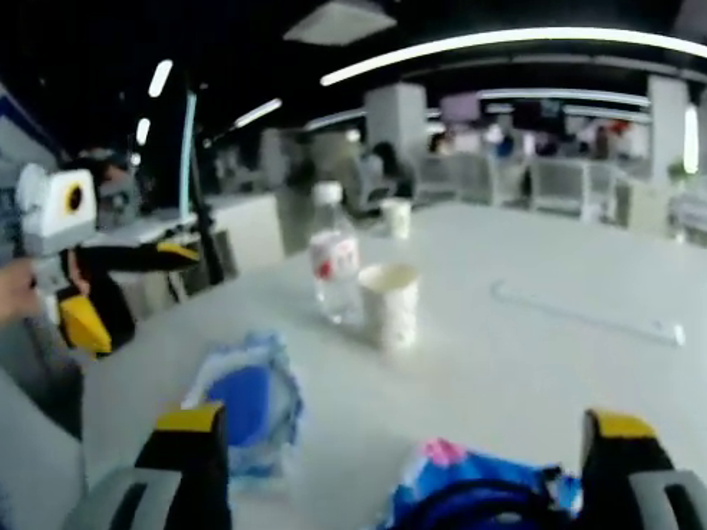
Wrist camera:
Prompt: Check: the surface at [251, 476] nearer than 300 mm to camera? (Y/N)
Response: Y.

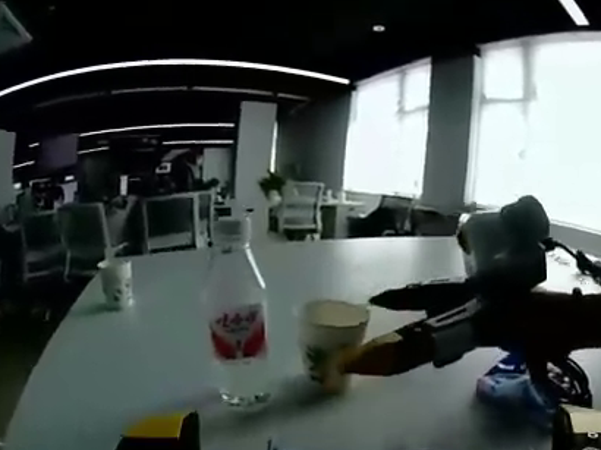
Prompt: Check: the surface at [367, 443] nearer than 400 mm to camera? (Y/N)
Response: Y.

